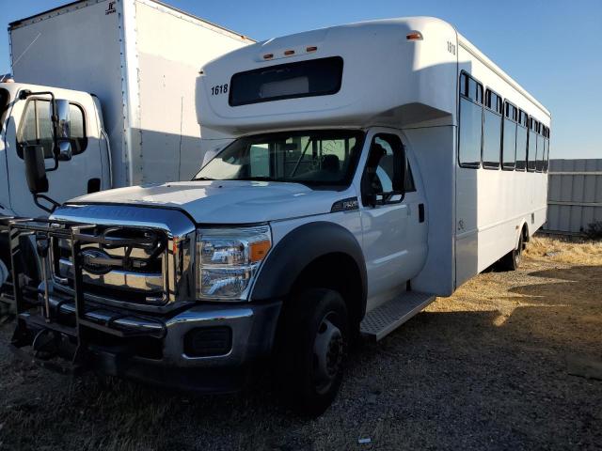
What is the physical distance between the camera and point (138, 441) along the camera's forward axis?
3.13 metres

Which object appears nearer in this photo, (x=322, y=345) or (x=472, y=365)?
(x=322, y=345)

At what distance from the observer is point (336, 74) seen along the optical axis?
4.27m

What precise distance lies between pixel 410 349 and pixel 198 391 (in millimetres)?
2565

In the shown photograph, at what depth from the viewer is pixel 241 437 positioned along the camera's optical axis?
3221 millimetres

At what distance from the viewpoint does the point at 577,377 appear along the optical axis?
4.16 meters

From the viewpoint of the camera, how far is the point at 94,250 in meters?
3.12

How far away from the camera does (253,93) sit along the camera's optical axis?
4715 mm

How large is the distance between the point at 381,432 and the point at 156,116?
485cm

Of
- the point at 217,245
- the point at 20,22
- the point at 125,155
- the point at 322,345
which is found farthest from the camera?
the point at 20,22

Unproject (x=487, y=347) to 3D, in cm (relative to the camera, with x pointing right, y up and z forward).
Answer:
(183, -119, 485)

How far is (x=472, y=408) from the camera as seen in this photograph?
3631 millimetres

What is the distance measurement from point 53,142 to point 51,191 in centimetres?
62

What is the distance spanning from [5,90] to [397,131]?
4.36 meters

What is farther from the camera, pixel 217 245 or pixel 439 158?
pixel 439 158

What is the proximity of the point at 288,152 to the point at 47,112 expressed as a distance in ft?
10.3

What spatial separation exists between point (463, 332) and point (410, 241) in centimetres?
132

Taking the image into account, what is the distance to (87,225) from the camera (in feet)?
10.1

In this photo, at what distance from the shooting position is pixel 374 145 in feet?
14.2

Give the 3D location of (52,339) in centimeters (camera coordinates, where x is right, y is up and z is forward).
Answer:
(-154, -71, 306)

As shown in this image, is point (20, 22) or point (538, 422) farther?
point (20, 22)

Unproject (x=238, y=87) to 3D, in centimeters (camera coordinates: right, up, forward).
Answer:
(-61, 135, 484)

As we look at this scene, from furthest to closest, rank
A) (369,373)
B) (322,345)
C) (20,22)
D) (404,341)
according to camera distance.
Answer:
(20,22), (404,341), (369,373), (322,345)
